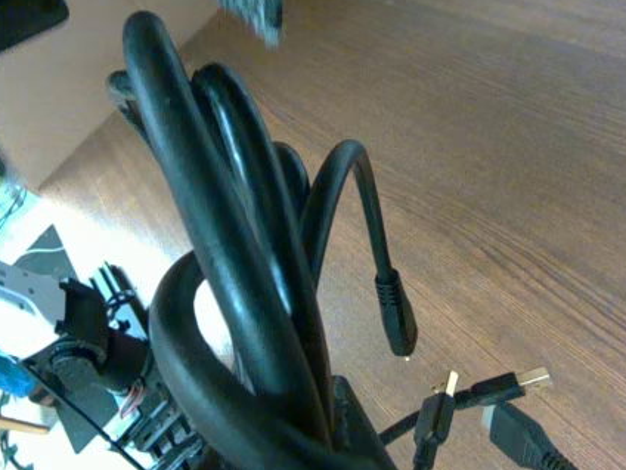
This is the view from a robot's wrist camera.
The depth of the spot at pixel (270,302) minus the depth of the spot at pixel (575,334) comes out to -33.8 cm.
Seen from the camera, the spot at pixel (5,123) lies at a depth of 84.4 cm.
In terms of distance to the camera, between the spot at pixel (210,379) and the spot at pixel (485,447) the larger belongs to the spot at pixel (485,447).
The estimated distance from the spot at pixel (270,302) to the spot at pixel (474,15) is 68.5 cm.
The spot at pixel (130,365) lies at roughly 53.2 cm from the camera.
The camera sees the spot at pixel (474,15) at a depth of 64.0 cm.
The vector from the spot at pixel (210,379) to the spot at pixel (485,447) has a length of 39.6 cm.
